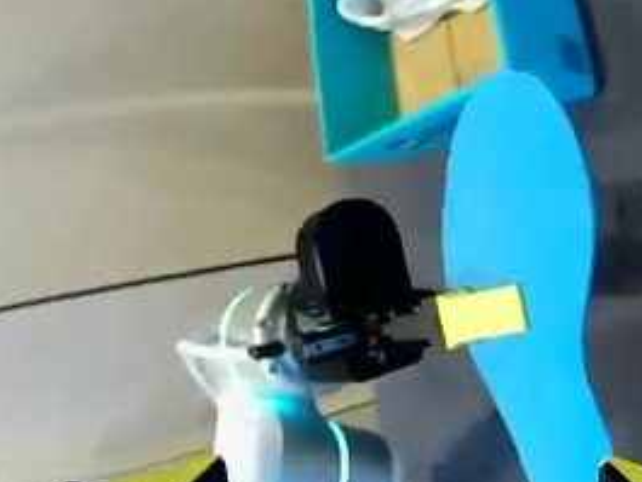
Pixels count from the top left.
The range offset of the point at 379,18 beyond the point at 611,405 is 0.18 m.
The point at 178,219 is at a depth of 1.66 m.
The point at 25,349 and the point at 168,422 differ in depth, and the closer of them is the point at 25,349.
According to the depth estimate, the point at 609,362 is 0.49 m from the camera.
